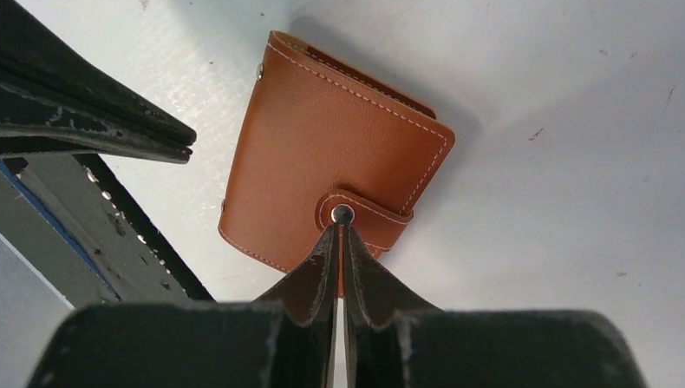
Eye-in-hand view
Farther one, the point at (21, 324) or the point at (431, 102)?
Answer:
the point at (21, 324)
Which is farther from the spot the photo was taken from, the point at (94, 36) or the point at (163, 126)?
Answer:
the point at (94, 36)
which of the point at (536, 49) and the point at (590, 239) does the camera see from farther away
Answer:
the point at (590, 239)
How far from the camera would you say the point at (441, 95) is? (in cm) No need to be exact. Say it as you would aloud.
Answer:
fourteen centimetres
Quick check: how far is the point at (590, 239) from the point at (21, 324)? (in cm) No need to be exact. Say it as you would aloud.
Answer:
forty-five centimetres
